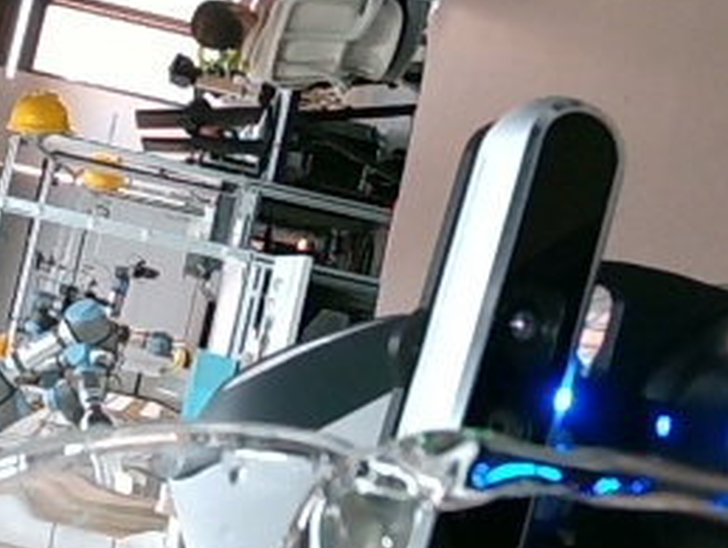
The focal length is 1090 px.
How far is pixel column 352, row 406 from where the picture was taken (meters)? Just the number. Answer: 0.257
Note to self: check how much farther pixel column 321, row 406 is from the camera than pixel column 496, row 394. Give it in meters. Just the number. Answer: 0.063
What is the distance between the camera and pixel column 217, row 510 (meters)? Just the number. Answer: 0.138
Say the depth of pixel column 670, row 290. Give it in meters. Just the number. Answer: 0.212
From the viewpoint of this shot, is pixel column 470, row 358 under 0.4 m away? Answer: Yes
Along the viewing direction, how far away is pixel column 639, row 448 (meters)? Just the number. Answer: 0.195
